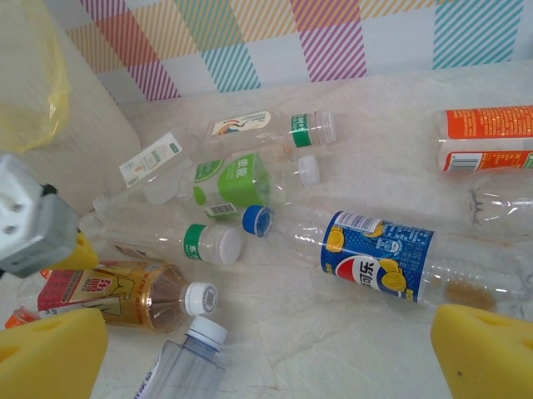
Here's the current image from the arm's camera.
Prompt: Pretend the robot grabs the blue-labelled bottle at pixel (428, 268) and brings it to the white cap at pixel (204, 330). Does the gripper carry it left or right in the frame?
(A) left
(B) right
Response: A

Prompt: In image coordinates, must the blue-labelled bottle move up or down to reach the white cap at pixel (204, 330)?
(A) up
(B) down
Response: B

